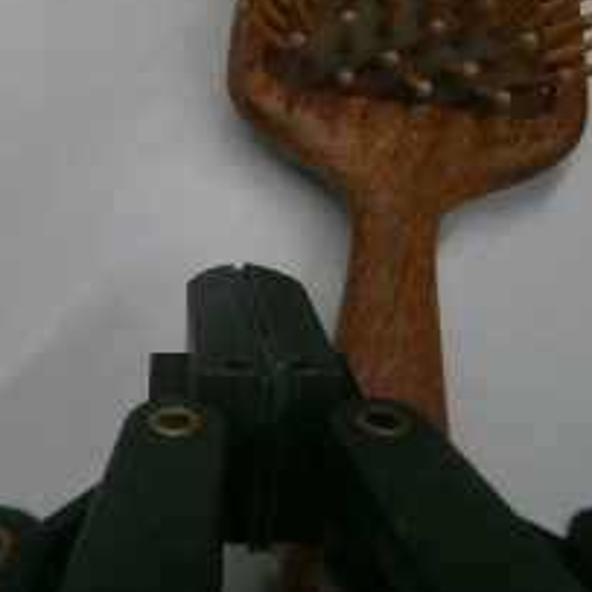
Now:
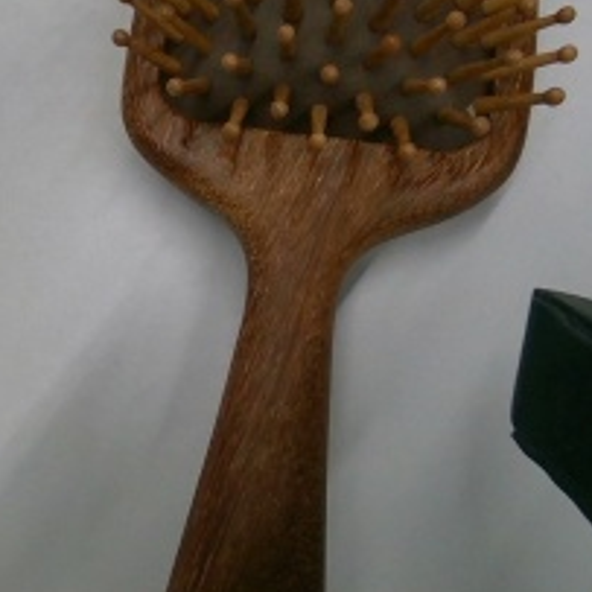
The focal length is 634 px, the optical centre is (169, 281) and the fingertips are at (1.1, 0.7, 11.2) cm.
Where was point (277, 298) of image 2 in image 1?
[386, 231]
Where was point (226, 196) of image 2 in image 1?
[330, 150]
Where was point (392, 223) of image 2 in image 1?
[481, 176]
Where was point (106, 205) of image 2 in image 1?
[203, 174]
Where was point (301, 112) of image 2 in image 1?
[395, 80]
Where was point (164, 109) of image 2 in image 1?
[270, 78]
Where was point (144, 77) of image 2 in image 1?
[251, 54]
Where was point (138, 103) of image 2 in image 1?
[246, 74]
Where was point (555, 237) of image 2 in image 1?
out of view
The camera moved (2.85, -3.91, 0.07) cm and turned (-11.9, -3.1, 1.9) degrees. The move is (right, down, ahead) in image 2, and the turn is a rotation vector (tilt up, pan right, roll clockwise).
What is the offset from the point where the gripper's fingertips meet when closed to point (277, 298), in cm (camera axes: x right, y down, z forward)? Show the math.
In image 1: (386, 231)
Lens distortion: small
With the camera's turn undone = (386, 231) rotated by (11.9, 3.1, -1.9) degrees = (431, 83)
Shift in y = 83 - 298 = -215 px
Pixels from centre = 83 - 281 = -198 px
Depth = (focal length * move down - pixels from centre * move ahead) / shift = (634 * (-3.91) - (-198) * 0.07) / (-215) = (-2478.94 - (-13.86)) / (-215) = -2465.08 / (-215) = 11.5 cm
Right of the camera = (x - centre x) * depth / focal length = (277 - 169) * 11.5 / 634 = 2.0 cm
Down from the camera = (y - centre y) * depth / focal length = (298 - 281) * 11.5 / 634 = 0.3 cm
Offset = (right, down, depth) - fingertips = (2.0, 0.3, 11.5) - (1.1, 0.7, 11.2) = (0.9, -0.4, 0.3) cm
Between the fingers? yes
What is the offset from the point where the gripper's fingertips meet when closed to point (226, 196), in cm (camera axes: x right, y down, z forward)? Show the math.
In image 1: (330, 150)
Lens distortion: small
With the camera's turn undone = (330, 150) rotated by (11.9, 3.1, -1.9) degrees = (373, -6)
Shift in y = -6 - 196 = -202 px
Pixels from centre = -6 - 281 = -287 px
Depth = (focal length * move down - pixels from centre * move ahead) / shift = (634 * (-3.91) - (-287) * 0.07) / (-202) = (-2478.94 - (-20.09)) / (-202) = -2458.85 / (-202) = 12.2 cm
Right of the camera = (x - centre x) * depth / focal length = (226 - 169) * 12.2 / 634 = 1.1 cm
Down from the camera = (y - centre y) * depth / focal length = (196 - 281) * 12.2 / 634 = -1.6 cm
Offset = (right, down, depth) - fingertips = (1.1, -1.6, 12.2) - (1.1, 0.7, 11.2) = (0.0, -2.3, 1.0) cm
Between the fingers? no
